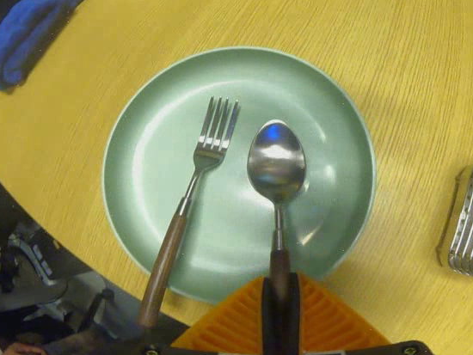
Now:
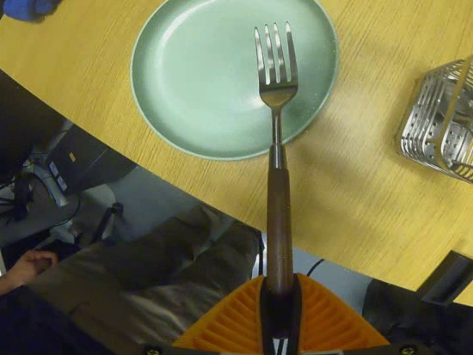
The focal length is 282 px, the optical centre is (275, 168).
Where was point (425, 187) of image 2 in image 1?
[469, 290]
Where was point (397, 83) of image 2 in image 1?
[437, 188]
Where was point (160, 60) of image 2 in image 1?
[139, 168]
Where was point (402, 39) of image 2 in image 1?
[437, 125]
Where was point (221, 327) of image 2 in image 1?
on the gripper
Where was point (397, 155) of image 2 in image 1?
[441, 268]
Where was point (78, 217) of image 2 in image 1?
[67, 298]
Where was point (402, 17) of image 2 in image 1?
[432, 97]
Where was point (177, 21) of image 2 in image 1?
[162, 114]
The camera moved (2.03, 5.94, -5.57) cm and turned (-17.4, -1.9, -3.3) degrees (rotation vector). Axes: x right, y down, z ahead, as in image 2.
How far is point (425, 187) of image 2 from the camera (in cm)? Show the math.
In image 1: (469, 290)
Lens distortion: too large to triangulate
Depth ≈ 27.3 cm
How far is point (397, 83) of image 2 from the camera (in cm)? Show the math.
In image 1: (437, 188)
Lens distortion: too large to triangulate
Depth ≈ 26.0 cm
